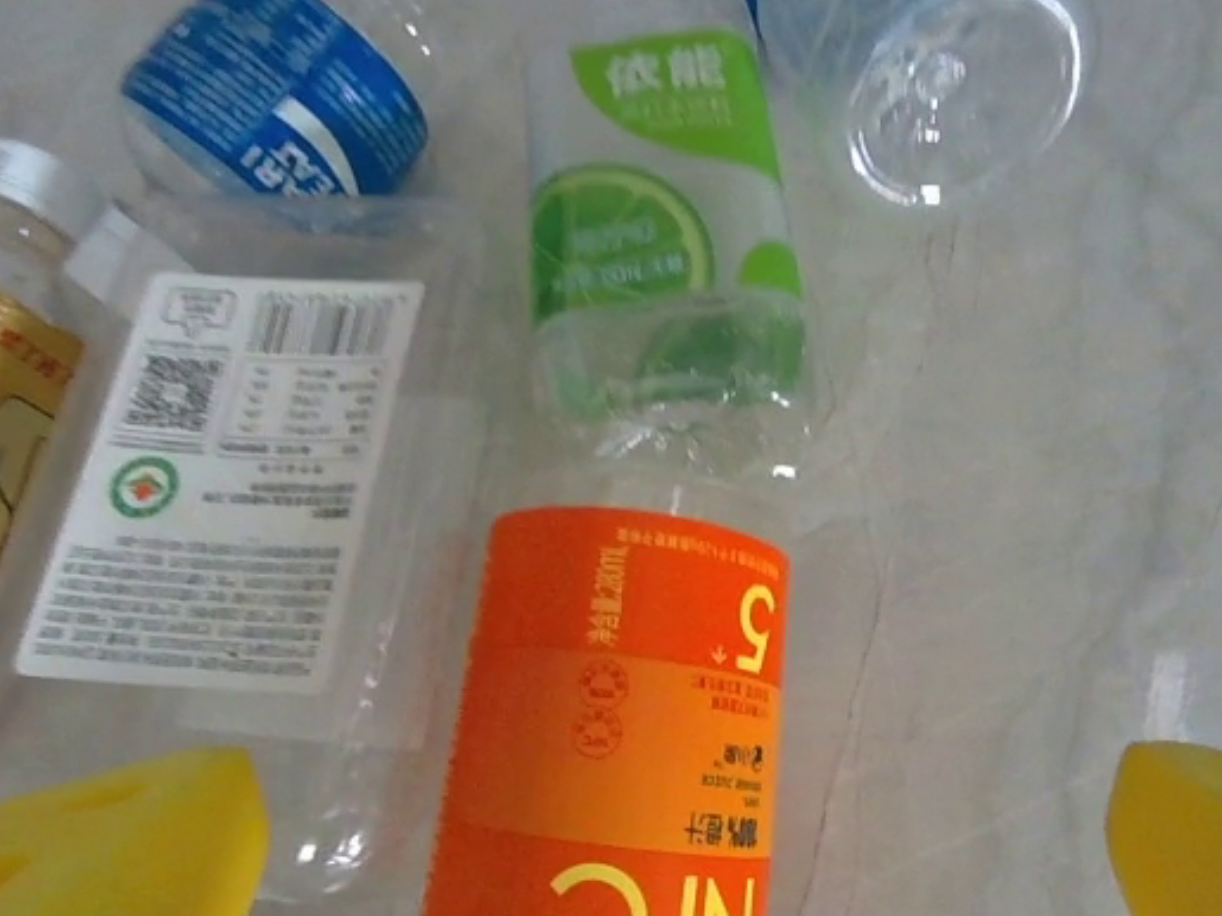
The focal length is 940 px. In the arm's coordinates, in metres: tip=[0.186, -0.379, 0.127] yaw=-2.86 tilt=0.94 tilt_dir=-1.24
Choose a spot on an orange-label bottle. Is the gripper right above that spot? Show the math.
Orange-label bottle: at (620, 774)
Going straight down, the gripper lands at: (711, 843)
Gap right in the picture ≈ -0.013 m
Gap up in the picture ≈ 0.010 m
Picture right, in the arm's axes = (cos(yaw), sin(yaw)) = (cos(-2.86), sin(-2.86)) = (-0.961, -0.278)
Picture up, in the arm's axes = (-sin(yaw), cos(yaw)) = (0.278, -0.961)
Move = gap right × picture right + gap up × picture up = -0.013 × (-0.961, -0.278) + 0.010 × (0.278, -0.961) = (0.015, -0.006) m
Target = tip + move = (0.186, -0.379) + (0.015, -0.006) = (0.201, -0.385) m
Length of the move = √(0.015² + (-0.006)²) = 0.016 m
Lined up (within 0.02 m)? 0.016 < 0.02, so yes
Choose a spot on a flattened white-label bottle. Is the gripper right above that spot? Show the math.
Flattened white-label bottle: at (228, 478)
Going straight down, the gripper lands at: (711, 843)
Gap right in the picture ≈ -0.090 m
Gap up in the picture ≈ 0.066 m
Picture right, in the arm's axes = (cos(yaw), sin(yaw)) = (cos(-2.86), sin(-2.86)) = (-0.961, -0.278)
Picture up, in the arm's axes = (-sin(yaw), cos(yaw)) = (0.278, -0.961)
Move = gap right × picture right + gap up × picture up = -0.090 × (-0.961, -0.278) + 0.066 × (0.278, -0.961) = (0.105, -0.038) m
Target = tip + move = (0.186, -0.379) + (0.105, -0.038) = (0.291, -0.417) m
Length of the move = √(0.105² + (-0.038)²) = 0.112 m
Lined up (within 0.02 m)? 0.112 ≥ 0.02, so no
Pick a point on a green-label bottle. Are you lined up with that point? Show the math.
Green-label bottle: at (656, 252)
Going straight down, the gripper lands at: (711, 843)
Gap right in the picture ≈ -0.007 m
Gap up in the picture ≈ 0.107 m
Picture right, in the arm's axes = (cos(yaw), sin(yaw)) = (cos(-2.86), sin(-2.86)) = (-0.961, -0.278)
Picture up, in the arm's axes = (-sin(yaw), cos(yaw)) = (0.278, -0.961)
Move = gap right × picture right + gap up × picture up = -0.007 × (-0.961, -0.278) + 0.107 × (0.278, -0.961) = (0.036, -0.101) m
Target = tip + move = (0.186, -0.379) + (0.036, -0.101) = (0.222, -0.480) m
Length of the move = √(0.036² + (-0.101)²) = 0.107 m
Lined up (within 0.02 m)? 0.107 ≥ 0.02, so no
